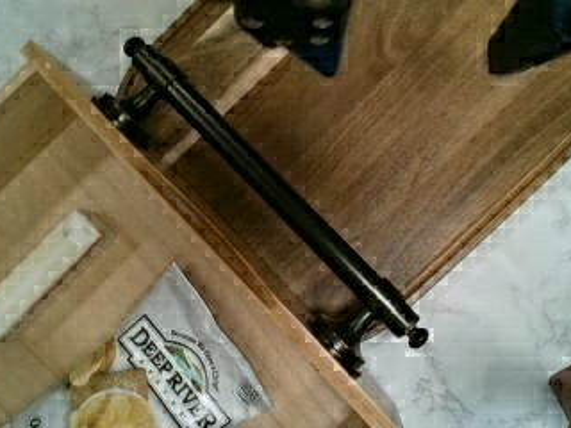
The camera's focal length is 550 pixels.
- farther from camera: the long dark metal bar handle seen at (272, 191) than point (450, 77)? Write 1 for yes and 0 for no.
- 0
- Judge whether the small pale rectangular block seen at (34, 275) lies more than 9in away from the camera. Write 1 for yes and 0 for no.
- 1
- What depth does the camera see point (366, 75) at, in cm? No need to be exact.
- Close to 45cm.
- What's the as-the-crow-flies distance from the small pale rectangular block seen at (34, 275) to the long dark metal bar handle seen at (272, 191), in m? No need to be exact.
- That's roughly 0.19m.
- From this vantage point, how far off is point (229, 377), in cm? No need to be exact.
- It's 41cm away.
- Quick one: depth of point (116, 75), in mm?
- 488mm, roughly.
